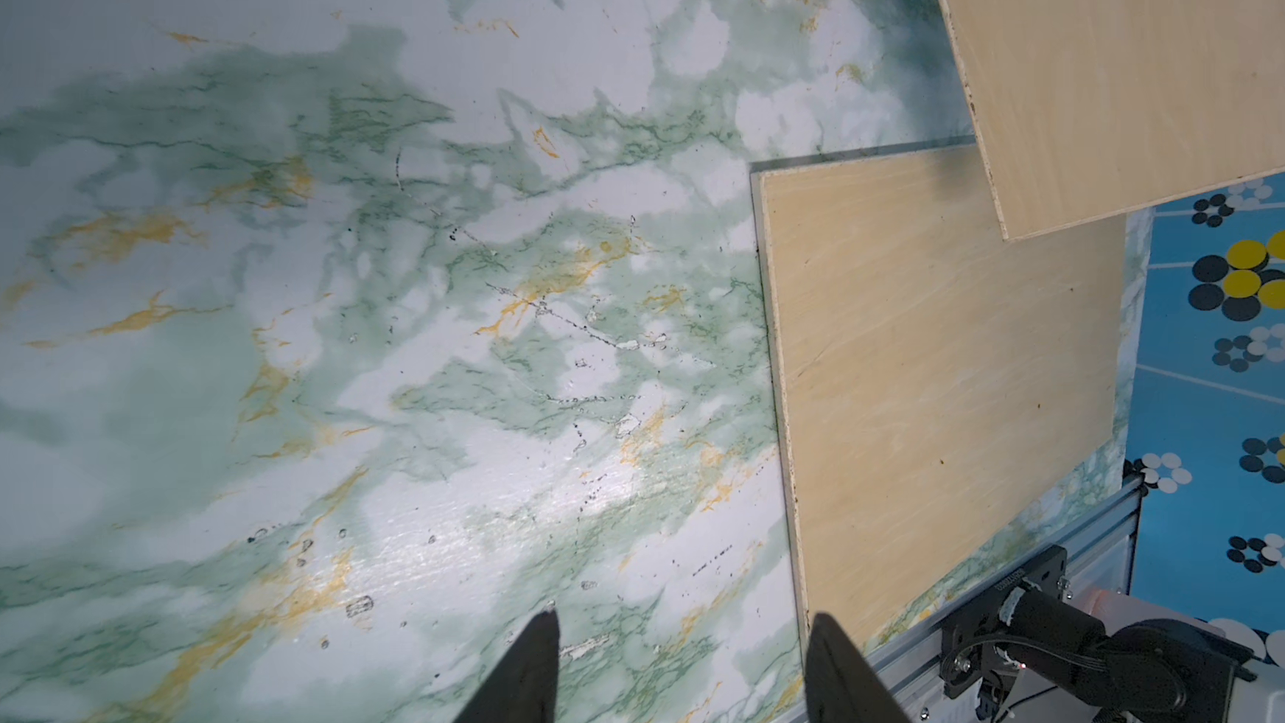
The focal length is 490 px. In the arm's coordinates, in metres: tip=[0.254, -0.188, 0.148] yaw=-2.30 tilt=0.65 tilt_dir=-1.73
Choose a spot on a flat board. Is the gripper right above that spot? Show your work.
Flat board: at (937, 375)
Going straight down, the gripper lands at: (501, 454)
Offset right in the image ≈ 0.303 m
Offset up in the image ≈ 0.006 m
Image right, in the arm's axes = (cos(yaw), sin(yaw)) = (cos(-2.30), sin(-2.30)) = (-0.666, -0.746)
Image up, in the arm's axes = (-sin(yaw), cos(yaw)) = (0.746, -0.666)
Move = offset right × image right + offset up × image up = 0.303 × (-0.666, -0.746) + 0.006 × (0.746, -0.666) = (-0.197, -0.230) m
Goal = tip + move = (0.254, -0.188) + (-0.197, -0.230) = (0.057, -0.418) m
Length of the move = √((-0.197)² + (-0.230)²) = 0.303 m
Lined up (within 0.02 m)? 0.303 ≥ 0.02, so no
